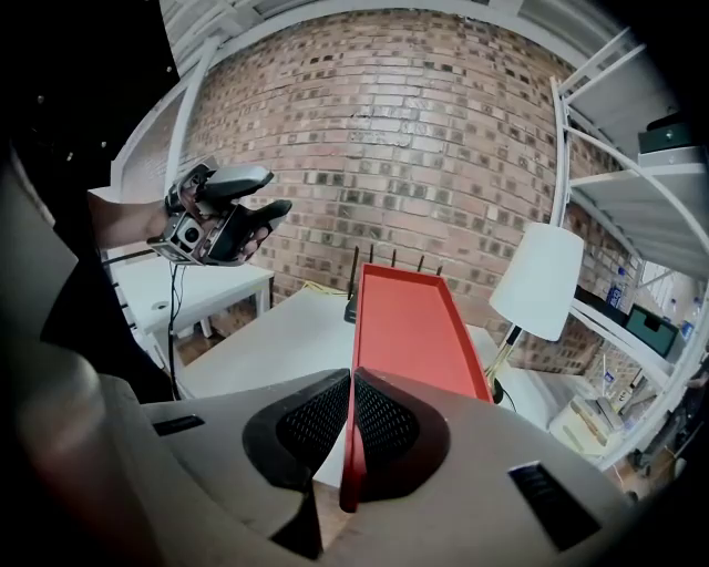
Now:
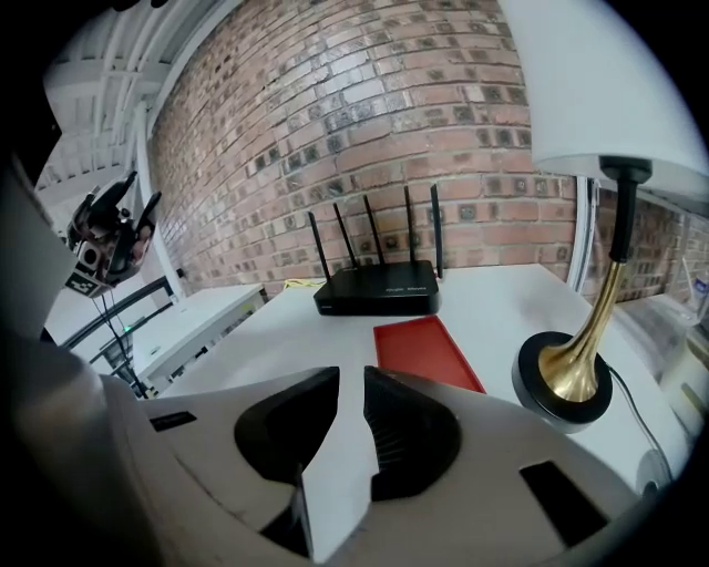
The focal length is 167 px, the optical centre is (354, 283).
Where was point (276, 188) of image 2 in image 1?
[327, 207]
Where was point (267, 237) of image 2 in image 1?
[300, 238]
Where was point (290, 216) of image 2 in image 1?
[330, 234]
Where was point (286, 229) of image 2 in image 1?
[321, 241]
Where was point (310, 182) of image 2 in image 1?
[358, 218]
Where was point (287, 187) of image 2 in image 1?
[337, 212]
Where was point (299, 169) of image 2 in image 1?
[354, 204]
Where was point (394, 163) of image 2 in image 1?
[422, 237]
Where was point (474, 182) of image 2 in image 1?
[463, 268]
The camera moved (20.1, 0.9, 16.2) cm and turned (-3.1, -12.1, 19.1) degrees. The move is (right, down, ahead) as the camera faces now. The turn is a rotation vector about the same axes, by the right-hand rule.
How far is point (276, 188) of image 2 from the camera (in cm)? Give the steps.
Match in image 1: (327, 207)
Lens distortion: too large to triangulate
Estimated depth ~ 53.0 cm
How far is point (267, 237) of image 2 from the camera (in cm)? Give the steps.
Match in image 1: (300, 238)
Lens distortion: too large to triangulate
Estimated depth ~ 63.9 cm
